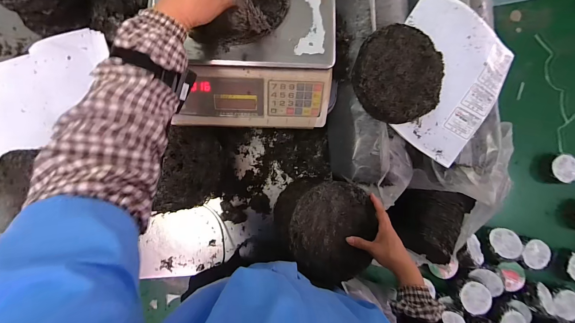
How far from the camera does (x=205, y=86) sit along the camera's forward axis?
506mm

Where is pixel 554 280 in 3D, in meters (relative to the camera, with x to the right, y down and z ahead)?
(1.440, 0.641, 1.420)

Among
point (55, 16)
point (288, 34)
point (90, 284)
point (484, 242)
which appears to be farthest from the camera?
point (484, 242)

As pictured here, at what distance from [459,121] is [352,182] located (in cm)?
28.2

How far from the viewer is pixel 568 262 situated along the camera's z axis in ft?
4.526

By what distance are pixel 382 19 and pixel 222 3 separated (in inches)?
15.34

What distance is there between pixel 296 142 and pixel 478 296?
127.9 cm

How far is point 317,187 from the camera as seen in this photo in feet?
1.785

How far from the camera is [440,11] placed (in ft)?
2.008

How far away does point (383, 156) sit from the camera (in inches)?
23.55

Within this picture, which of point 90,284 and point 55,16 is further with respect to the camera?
point 55,16

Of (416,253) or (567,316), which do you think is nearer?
(416,253)

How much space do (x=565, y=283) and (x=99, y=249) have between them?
2095 mm

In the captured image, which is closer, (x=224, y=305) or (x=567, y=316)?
(x=224, y=305)

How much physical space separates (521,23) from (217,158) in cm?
191.2

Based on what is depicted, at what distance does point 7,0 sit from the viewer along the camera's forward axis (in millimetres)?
550

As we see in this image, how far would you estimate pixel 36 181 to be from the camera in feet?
0.886

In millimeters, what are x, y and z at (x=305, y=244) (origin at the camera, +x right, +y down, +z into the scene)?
(37, 166, 528)

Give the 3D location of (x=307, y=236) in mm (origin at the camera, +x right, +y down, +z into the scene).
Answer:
(39, 152, 530)

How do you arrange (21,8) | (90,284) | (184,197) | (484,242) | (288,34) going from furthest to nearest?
1. (484,242)
2. (21,8)
3. (184,197)
4. (288,34)
5. (90,284)

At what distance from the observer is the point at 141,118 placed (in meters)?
0.305

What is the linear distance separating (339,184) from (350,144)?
11.9 centimetres

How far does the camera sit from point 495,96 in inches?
23.39
